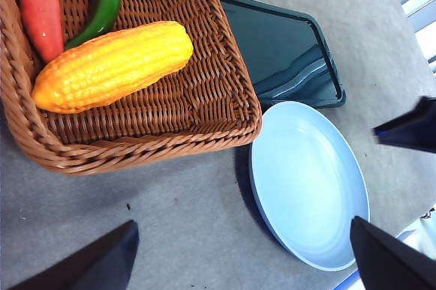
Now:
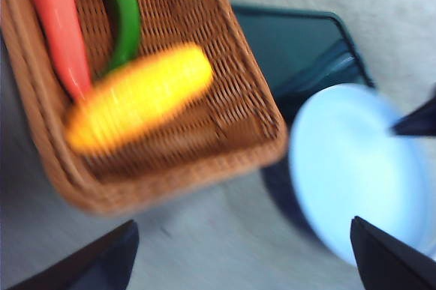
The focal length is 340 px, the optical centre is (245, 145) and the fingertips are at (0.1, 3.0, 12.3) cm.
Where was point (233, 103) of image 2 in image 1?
[211, 85]
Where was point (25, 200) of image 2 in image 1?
out of view
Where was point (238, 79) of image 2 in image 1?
[217, 61]
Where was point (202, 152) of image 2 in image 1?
[174, 130]
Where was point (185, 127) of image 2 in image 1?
[159, 105]
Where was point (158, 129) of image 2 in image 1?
[131, 101]
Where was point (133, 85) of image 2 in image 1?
[109, 49]
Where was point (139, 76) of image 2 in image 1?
[116, 41]
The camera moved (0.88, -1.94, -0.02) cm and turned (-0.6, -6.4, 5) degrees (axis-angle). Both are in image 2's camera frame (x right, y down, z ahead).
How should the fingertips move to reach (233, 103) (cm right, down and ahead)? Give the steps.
In image 1: (211, 85)
Lens distortion: small
Corrected for the turn = (211, 85) rotated by (0.6, 6.4, -5) degrees = (244, 83)
Parallax in y = 83 − 103 = -20 px
Pixels from centre = 83 − 145 = -62 px
Depth = (focal length × move down − pixels from centre × move ahead) ÷ parallax = (340 × (-1.94) − (-62) × (-0.02)) ÷ (-20) = (-659.6 − 1.24) ÷ (-20) = -660.84 ÷ (-20) = 33.0 cm
Right of the camera = (x − centre x) × depth ÷ focal length = (233 − 245) × 33.0 ÷ 340 = -1.2 cm
Down from the camera = (y − centre y) × depth ÷ focal length = (103 − 145) × 33.0 ÷ 340 = -4.1 cm
From the fingertips = (right, down, depth) − fingertips = (-1.2, -4.1, 33.0) − (0.1, 3.0, 12.3) = (-1.3, -7.1, 20.7) cm
Would closing now pinch that exact spot? no
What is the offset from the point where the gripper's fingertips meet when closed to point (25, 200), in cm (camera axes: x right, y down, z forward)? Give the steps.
In image 1: out of view, so can't triangulate
Depth by eye ≈ 24.7 cm
Right of the camera = (x − centre x) × depth ÷ focal length = (25 − 245) × 24.7 ÷ 340 = -16.0 cm
Down from the camera = (y − centre y) × depth ÷ focal length = (200 − 145) × 24.7 ÷ 340 = 4.0 cm
From the fingertips = (right, down, depth) − fingertips = (-16.0, 4.0, 24.7) − (0.1, 3.0, 12.3) = (-16.1, 1.0, 12.4) cm
Would closing now pinch that exact spot? no
